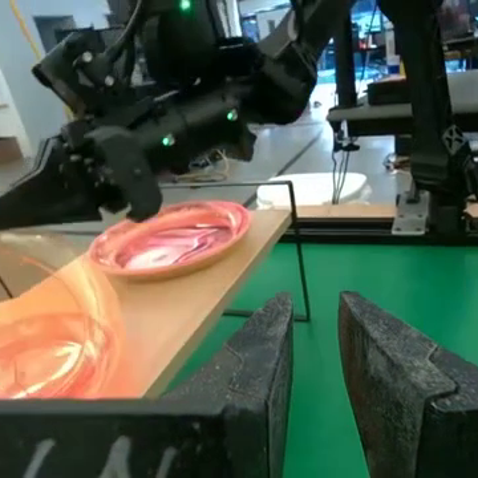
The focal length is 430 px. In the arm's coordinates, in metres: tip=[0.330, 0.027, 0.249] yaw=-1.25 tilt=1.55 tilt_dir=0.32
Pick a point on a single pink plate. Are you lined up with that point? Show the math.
Single pink plate: pixel (175, 239)
Going straight down, the gripper lands: below the image
Error right in the image ≈ -0.126 m
Error up in the image ≈ 0.309 m
Image right, in the arm's axes = (cos(yaw), sin(yaw)) = (cos(-1.25), sin(-1.25)) = (0.315, -0.949)
Image up, in the arm's axes = (-sin(yaw), cos(yaw)) = (0.949, 0.315)
Move = error right * image right + error up * image up = -0.126 * (0.315, -0.949) + 0.309 * (0.949, 0.315) = (0.254, 0.217) m
Target = tip + move = (0.330, 0.027) + (0.254, 0.217) = (0.584, 0.244) m
Distance to move = sqrt(0.254^2 + 0.217^2) = 0.334 m
Lined up (within 0.02 m)? 0.334 >= 0.02, so no
